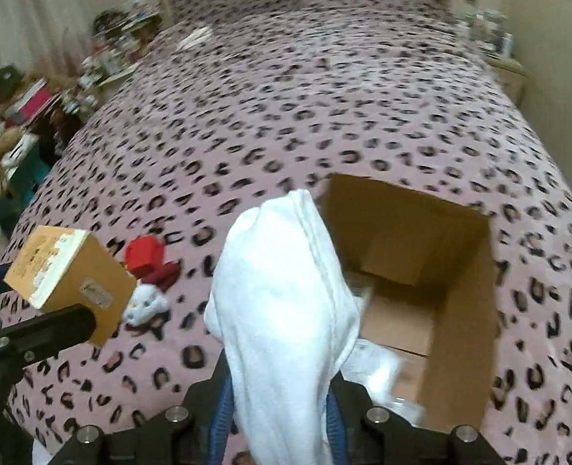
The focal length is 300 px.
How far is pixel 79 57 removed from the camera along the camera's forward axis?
1.355 m

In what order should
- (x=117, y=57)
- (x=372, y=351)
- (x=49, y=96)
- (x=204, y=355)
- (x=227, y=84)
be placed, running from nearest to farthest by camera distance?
(x=372, y=351)
(x=204, y=355)
(x=227, y=84)
(x=49, y=96)
(x=117, y=57)

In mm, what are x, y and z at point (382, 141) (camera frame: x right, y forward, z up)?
(174, 510, 169)

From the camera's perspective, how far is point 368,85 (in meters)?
0.660

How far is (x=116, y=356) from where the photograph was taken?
1.180 ft

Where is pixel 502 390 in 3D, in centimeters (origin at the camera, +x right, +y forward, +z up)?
(26.5, 25.3, -17.5)

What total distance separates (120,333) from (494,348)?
1.493ft

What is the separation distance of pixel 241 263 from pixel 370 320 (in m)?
0.278

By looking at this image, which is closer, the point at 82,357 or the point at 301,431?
the point at 301,431

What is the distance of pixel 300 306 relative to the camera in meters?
0.085

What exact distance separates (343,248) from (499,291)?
0.742ft

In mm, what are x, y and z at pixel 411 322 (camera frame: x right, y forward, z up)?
(149, 320, -101)

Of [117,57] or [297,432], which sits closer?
[297,432]

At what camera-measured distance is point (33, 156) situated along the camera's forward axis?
975 millimetres

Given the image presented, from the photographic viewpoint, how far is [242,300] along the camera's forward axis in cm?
9.0

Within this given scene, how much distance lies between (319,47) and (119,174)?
734 millimetres

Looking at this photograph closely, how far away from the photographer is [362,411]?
7.0 centimetres

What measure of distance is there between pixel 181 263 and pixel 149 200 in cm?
17.5

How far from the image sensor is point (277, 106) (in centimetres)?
63.5

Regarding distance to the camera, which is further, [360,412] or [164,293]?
[164,293]

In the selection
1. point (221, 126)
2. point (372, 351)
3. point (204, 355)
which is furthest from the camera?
point (221, 126)

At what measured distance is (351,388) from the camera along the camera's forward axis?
7.9 cm

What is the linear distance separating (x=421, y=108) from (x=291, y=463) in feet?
2.238
